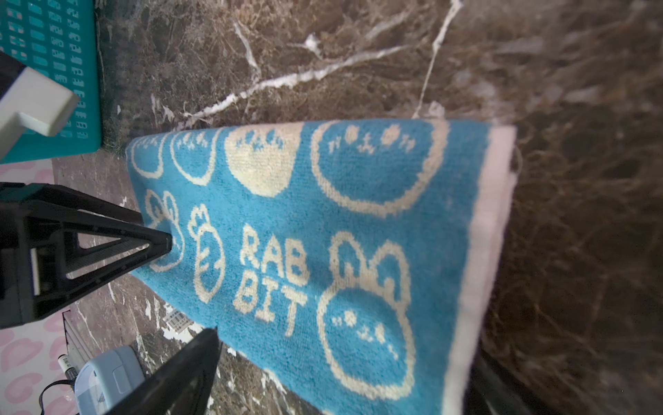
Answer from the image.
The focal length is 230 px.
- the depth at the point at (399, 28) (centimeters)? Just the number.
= 9.4
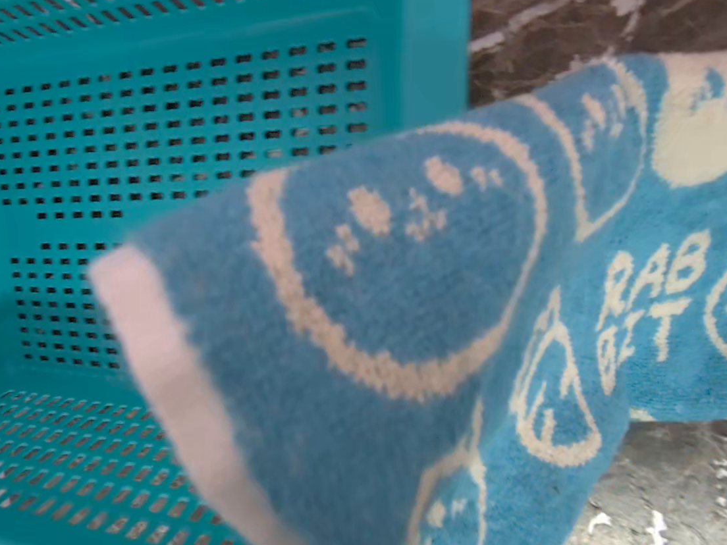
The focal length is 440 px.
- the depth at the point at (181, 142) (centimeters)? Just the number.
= 25.3
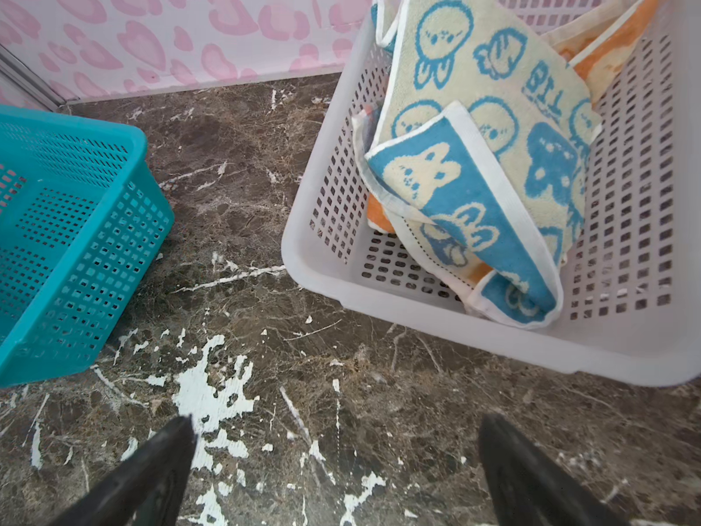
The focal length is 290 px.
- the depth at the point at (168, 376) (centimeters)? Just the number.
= 32.3
